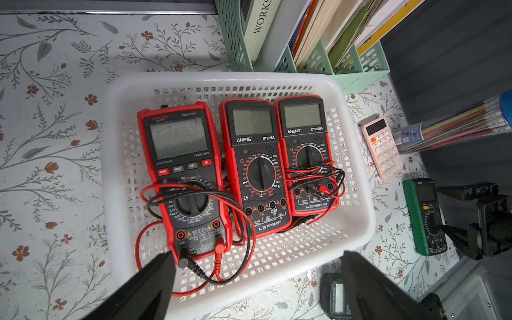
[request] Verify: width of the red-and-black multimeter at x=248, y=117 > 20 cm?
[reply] No.
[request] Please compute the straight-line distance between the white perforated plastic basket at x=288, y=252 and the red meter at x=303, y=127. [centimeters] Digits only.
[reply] 18.2
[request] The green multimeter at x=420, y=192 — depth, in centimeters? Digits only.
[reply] 43.9
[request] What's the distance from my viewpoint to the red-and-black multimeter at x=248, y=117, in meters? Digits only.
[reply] 0.259
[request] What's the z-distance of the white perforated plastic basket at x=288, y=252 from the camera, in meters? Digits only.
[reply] 0.261
